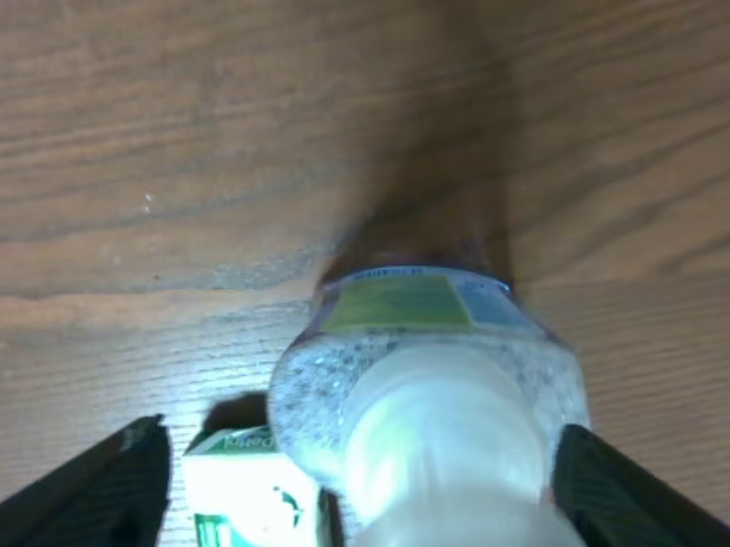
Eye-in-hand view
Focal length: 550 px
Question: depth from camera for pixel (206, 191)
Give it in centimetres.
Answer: 22.3 cm

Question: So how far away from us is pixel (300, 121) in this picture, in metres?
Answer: 0.216 m

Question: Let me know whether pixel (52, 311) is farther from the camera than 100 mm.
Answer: yes

